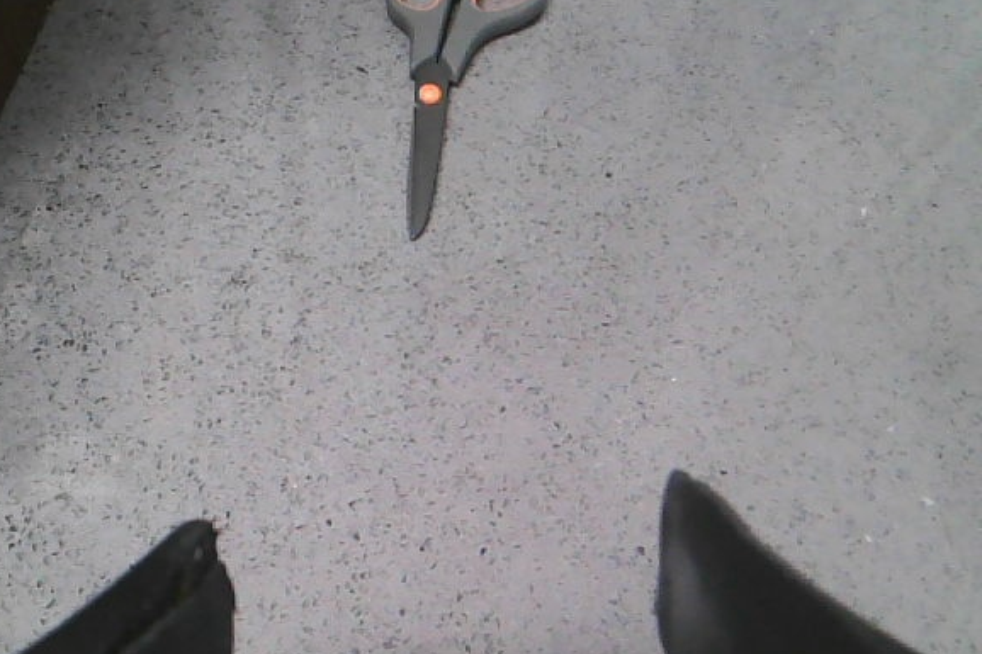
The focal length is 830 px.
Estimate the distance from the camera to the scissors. 0.410 m
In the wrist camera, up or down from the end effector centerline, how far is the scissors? 0.071 m up
